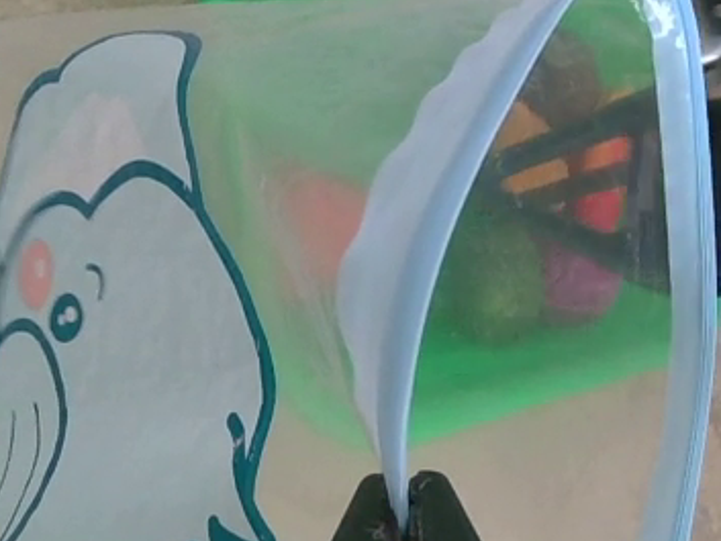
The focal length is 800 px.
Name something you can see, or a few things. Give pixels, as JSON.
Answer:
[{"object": "zipper", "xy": [675, 264]}, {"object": "bag", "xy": [94, 366]}]

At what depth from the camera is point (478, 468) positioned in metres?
0.499

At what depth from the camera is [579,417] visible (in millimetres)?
566

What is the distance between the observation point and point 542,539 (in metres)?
0.525

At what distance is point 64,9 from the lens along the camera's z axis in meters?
0.378
